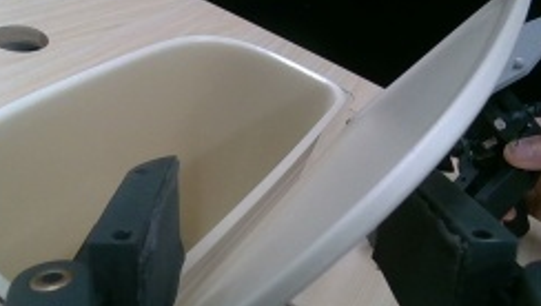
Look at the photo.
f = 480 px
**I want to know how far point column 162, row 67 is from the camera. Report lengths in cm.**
19.8cm.

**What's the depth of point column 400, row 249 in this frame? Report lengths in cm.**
9.3cm.

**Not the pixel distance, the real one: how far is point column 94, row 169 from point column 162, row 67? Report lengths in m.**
0.051m.

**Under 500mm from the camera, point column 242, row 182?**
Yes.

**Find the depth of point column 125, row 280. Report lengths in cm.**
7.1cm.

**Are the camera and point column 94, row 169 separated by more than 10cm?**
Yes.

